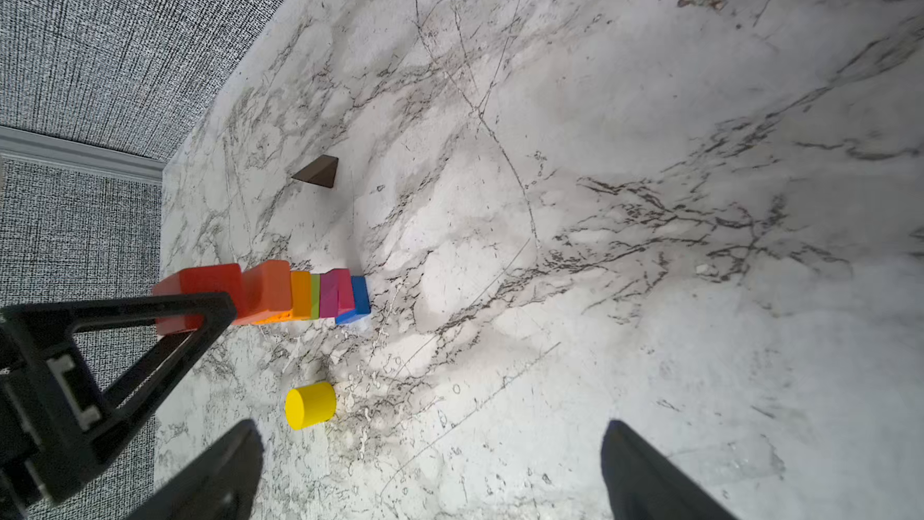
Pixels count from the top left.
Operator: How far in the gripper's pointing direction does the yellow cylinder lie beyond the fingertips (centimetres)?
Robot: Still 13.9 cm.
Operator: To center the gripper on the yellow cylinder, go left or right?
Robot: The yellow cylinder? left.
